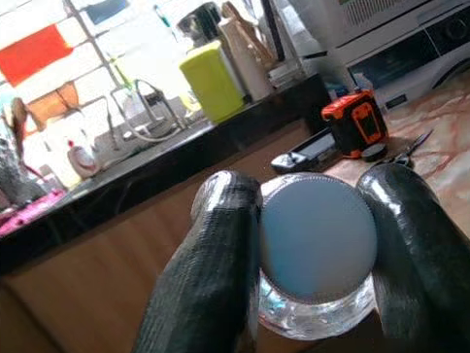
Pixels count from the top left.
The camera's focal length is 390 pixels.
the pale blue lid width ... 1.0 in
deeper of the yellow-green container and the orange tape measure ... The yellow-green container
